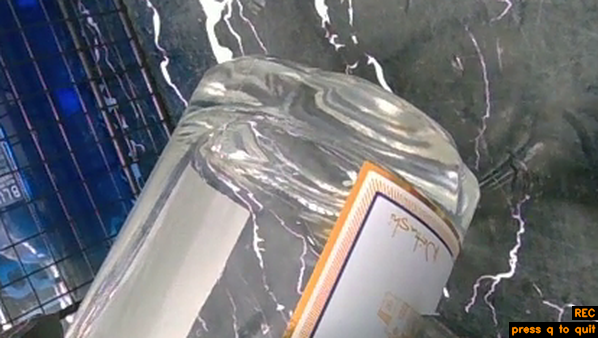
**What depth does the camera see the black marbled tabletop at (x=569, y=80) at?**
17 cm.

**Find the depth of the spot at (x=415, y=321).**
14 cm.

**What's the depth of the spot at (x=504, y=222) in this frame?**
20 cm.

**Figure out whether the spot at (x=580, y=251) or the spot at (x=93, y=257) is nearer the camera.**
The spot at (x=580, y=251).

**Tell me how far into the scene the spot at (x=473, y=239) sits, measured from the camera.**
21 cm.

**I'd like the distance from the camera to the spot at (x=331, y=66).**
22 cm.

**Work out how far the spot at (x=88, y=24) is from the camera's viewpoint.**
30 cm.

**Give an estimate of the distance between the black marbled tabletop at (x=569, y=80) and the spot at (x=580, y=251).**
5 cm.

